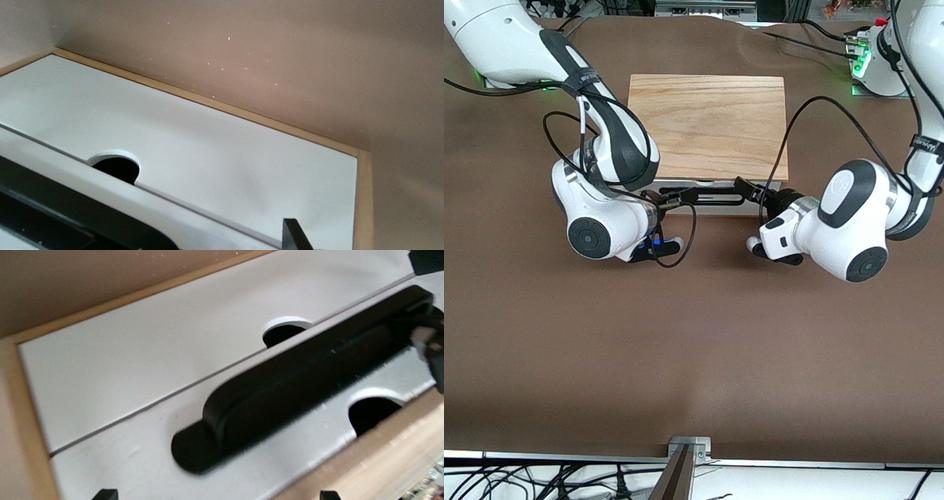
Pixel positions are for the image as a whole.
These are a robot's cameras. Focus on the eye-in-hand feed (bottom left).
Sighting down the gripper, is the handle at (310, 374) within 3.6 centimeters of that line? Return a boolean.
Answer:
false
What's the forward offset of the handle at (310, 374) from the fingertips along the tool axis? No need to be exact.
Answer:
Roughly 0.04 meters ahead of the tips.
